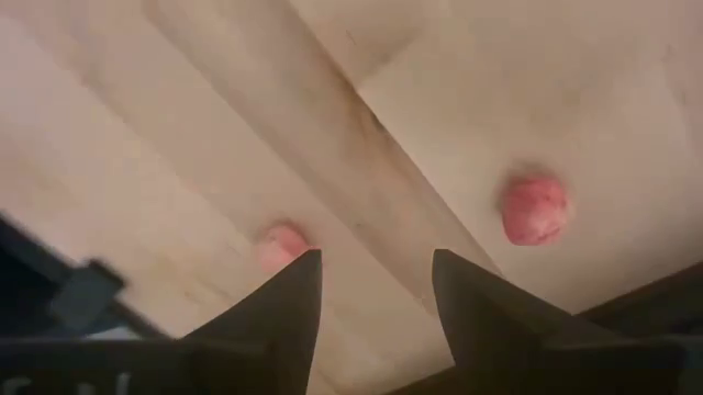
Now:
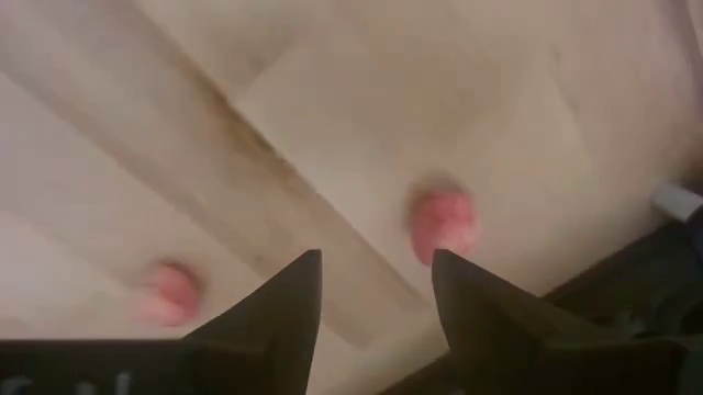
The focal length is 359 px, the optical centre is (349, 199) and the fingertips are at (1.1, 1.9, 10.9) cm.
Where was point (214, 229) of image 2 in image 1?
[327, 196]
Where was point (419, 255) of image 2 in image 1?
[508, 233]
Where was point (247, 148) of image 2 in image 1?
[363, 129]
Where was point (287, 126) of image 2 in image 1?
[400, 111]
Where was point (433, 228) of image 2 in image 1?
[525, 209]
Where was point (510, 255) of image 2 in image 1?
[601, 242]
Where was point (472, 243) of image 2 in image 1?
[563, 226]
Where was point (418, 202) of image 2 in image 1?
[512, 185]
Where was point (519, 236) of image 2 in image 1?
[613, 225]
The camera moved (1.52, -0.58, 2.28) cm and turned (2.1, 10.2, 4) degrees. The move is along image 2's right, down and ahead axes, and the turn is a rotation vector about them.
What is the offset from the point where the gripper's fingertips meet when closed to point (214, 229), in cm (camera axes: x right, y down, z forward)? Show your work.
Match in image 1: (327, 196)
Lens distortion: small
Without the rotation = (327, 196) rotated by (-2.1, -10.2, -4) degrees = (262, 213)
Parallax in x = 262 - 214 = 48 px
Pixels from centre = 262 - 349 = -87 px
Depth = (focal length · move right - pixels from centre · move ahead) / parallax = (359 · 1.52 - (-87) · 2.28) / 48 = (545.68 - (-198.36)) / 48 = 744.04 / 48 = 15.5 cm
Right of the camera = (x - centre x) · depth / focal length = (214 - 349) · 15.5 / 359 = -5.8 cm
Down from the camera = (y - centre y) · depth / focal length = (229 - 199) · 15.5 / 359 = 1.3 cm
From the fingertips = (right, down, depth) - fingertips = (-5.8, 1.3, 15.5) - (1.1, 1.9, 10.9) = (-6.9, -0.6, 4.6) cm
Between the fingers? no
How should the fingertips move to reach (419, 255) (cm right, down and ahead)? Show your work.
Match in image 1: (508, 233)
Lens distortion: small
Without the rotation = (508, 233) rotated by (-2.1, -10.2, -4) degrees = (439, 236)
Parallax in x = 439 - 419 = 20 px
Pixels from centre = 439 - 349 = 90 px
Depth = (focal length · move right - pixels from centre · move ahead) / parallax = (359 · 1.52 - 90 · 2.28) / 20 = (545.68 - 205.2) / 20 = 340.48 / 20 = 17.0 cm
Right of the camera = (x - centre x) · depth / focal length = (419 - 349) · 17.0 / 359 = 3.3 cm
Down from the camera = (y - centre y) · depth / focal length = (255 - 199) · 17.0 / 359 = 2.7 cm
From the fingertips = (right, down, depth) - fingertips = (3.3, 2.7, 17.0) - (1.1, 1.9, 10.9) = (2.2, 0.8, 6.1) cm
Between the fingers? no
